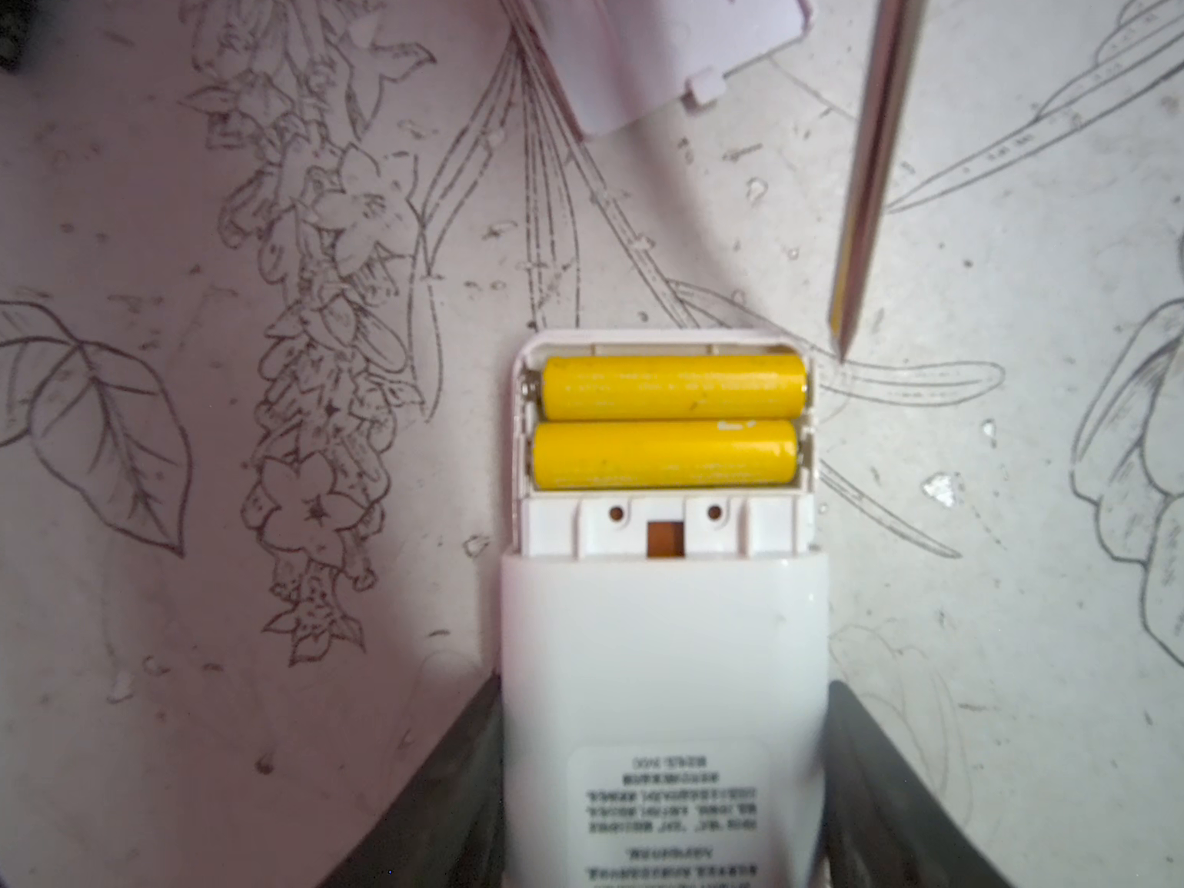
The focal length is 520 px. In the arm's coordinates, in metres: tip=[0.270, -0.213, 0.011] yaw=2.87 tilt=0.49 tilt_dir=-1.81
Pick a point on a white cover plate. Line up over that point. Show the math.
White cover plate: pixel (659, 37)
Spot straight below the gripper: (660, 716)
Offset right in the picture ≈ 0.001 m
Offset up in the picture ≈ 0.117 m
Picture right, in the arm's axes = (cos(yaw), sin(yaw)) = (cos(2.87), sin(2.87)) = (-0.963, 0.268)
Picture up, in the arm's axes = (-sin(yaw), cos(yaw)) = (-0.268, -0.963)
Move = offset right × picture right + offset up × picture up = 0.001 × (-0.963, 0.268) + 0.117 × (-0.268, -0.963) = (-0.032, -0.112) m
Goal = tip + move = (0.270, -0.213) + (-0.032, -0.112) = (0.238, -0.325) m
Length of the move = √((-0.032)² + (-0.112)²) = 0.116 m
Already lined up (within 0.02 m)? 0.116 ≥ 0.02, so no
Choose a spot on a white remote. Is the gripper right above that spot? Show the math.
White remote: pixel (665, 603)
Spot straight below the gripper: (660, 716)
Offset right in the picture ≈ 0.001 m
Offset up in the picture ≈ 0.024 m
Picture right, in the arm's axes = (cos(yaw), sin(yaw)) = (cos(2.87), sin(2.87)) = (-0.963, 0.268)
Picture up, in the arm's axes = (-sin(yaw), cos(yaw)) = (-0.268, -0.963)
Move = offset right × picture right + offset up × picture up = 0.001 × (-0.963, 0.268) + 0.024 × (-0.268, -0.963) = (-0.007, -0.023) m
Goal = tip + move = (0.270, -0.213) + (-0.007, -0.023) = (0.263, -0.236) m
Length of the move = √((-0.007)² + (-0.023)²) = 0.024 m
Lined up (within 0.02 m)? 0.024 ≥ 0.02, so no
